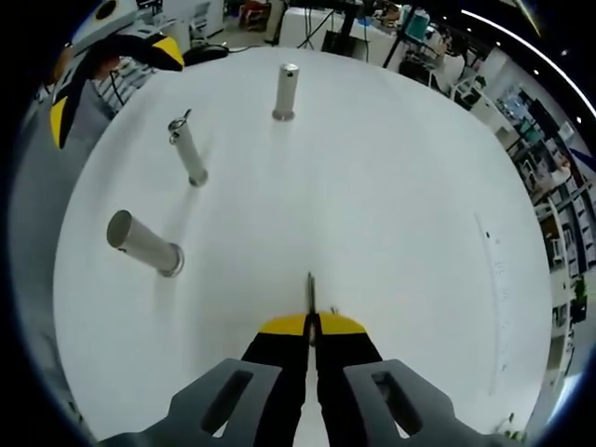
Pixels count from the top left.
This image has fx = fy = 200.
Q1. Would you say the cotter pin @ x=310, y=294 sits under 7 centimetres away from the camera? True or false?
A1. false

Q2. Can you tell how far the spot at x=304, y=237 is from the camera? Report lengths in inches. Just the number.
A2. 5.8

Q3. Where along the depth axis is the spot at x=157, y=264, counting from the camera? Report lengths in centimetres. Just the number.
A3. 9.6

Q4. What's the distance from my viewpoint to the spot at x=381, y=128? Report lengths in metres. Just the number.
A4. 0.227

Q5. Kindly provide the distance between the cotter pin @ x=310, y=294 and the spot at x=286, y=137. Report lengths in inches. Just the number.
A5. 6.0

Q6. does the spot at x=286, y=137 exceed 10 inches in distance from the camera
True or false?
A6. false

